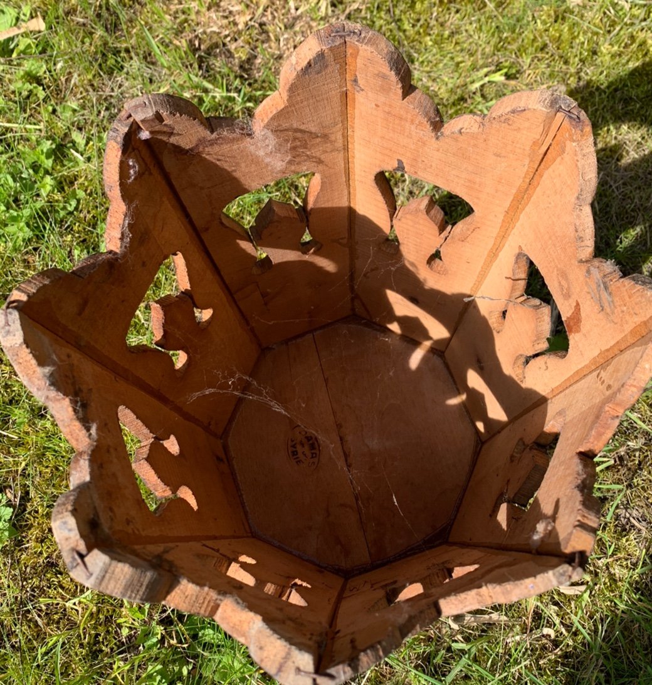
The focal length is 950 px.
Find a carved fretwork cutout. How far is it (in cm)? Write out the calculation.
Position in the image: (530, 318)
Edge pixels: (521, 253), (523, 380)
Apparent size = √((523 - 521)² + (380 - 253)²) = 127 px
Real size ≈ 7.0 cm
Depth = focal length × real size / apparent size = 950 × 7.0 / 127 = 52.4 cm
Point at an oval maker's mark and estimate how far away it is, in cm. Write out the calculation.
Position in the image: (303, 447)
Edge pixels: (295, 426), (311, 468)
Apparent size = √((311 - 295)² + (468 - 426)²) = 45 px
Real size ≈ 2.8 cm
Depth = focal length × real size / apparent size = 950 × 2.8 / 45 = 59.1 cm
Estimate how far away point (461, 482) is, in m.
0.59
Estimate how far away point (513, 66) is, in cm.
73.0
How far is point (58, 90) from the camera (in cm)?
74.4
